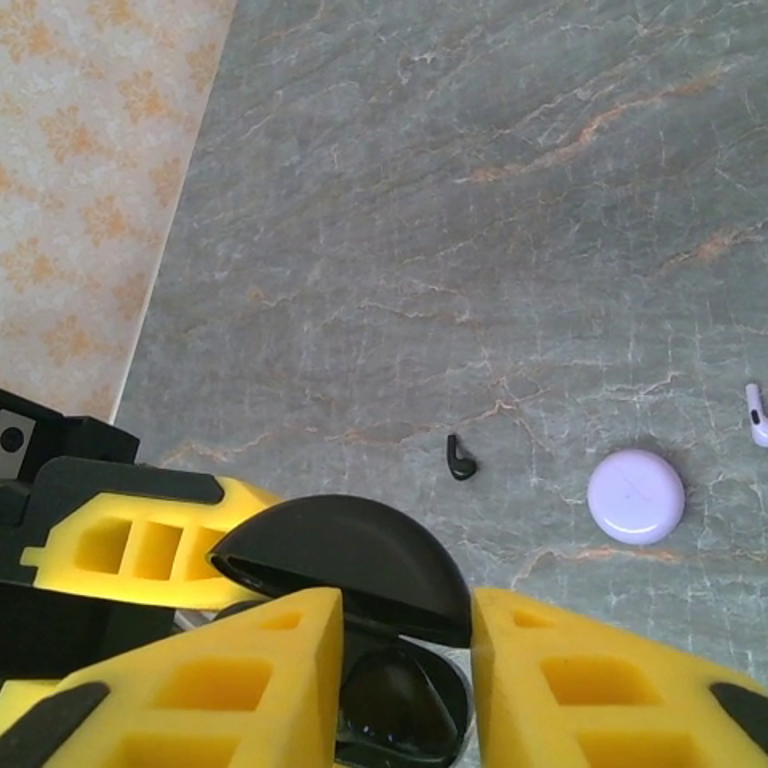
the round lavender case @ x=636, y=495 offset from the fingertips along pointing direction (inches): 7.7
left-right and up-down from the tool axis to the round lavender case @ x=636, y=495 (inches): 4.7 right / 4.8 down
